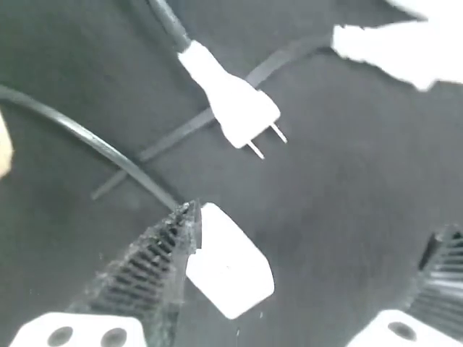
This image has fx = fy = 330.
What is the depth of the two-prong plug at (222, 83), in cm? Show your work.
Real size ≈ 4.9 cm
Endpoints: (191, 42), (260, 133)
Apparent size = √((260 - 191)² + (133 - 42)²) = 114 px
Depth = focal length · real size / apparent size = 330 · 4.9 / 114 = 14.2 cm
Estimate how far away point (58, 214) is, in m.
0.164
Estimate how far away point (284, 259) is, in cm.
18.2
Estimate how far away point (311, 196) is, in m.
0.168
